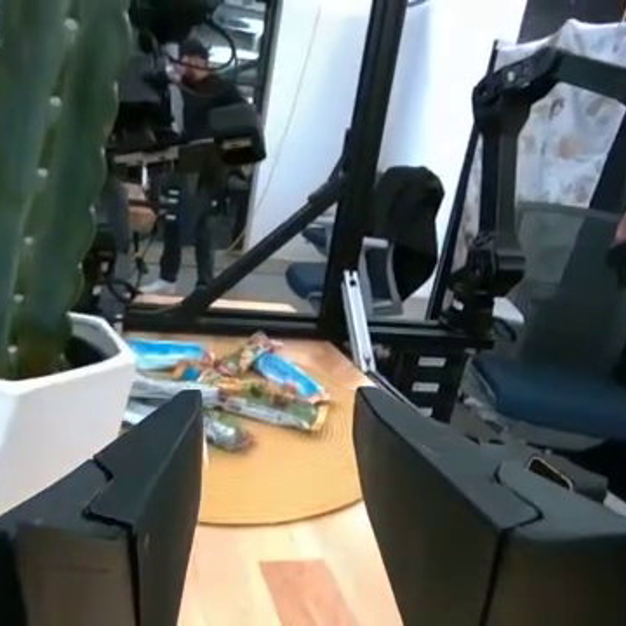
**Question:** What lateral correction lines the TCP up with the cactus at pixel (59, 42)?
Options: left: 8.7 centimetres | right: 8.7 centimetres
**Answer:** left: 8.7 centimetres

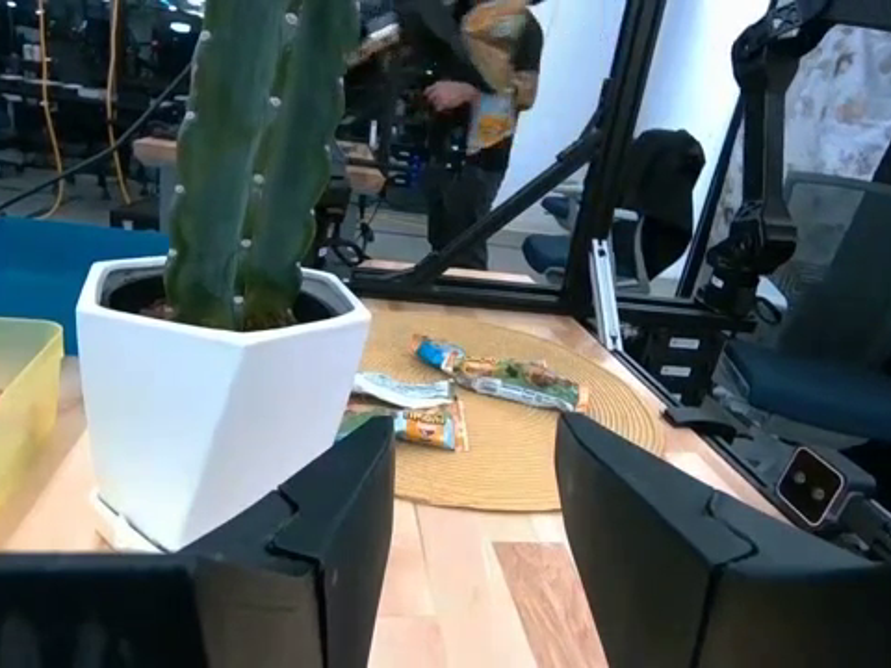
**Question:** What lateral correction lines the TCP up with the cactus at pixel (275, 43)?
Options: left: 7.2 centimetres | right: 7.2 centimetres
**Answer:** left: 7.2 centimetres

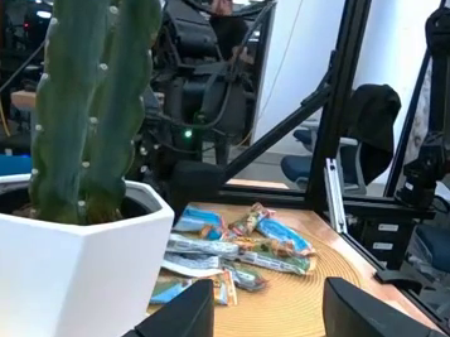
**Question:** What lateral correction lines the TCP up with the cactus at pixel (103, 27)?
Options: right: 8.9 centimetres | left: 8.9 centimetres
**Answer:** left: 8.9 centimetres

